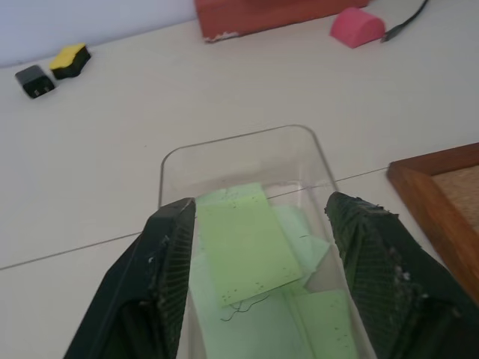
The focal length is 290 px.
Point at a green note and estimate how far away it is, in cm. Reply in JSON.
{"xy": [251, 259], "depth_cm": 19.5}
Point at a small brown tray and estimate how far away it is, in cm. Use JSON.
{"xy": [436, 183], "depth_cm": 20.5}
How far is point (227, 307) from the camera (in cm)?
17.8
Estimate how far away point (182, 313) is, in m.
0.076
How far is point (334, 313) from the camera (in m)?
0.169
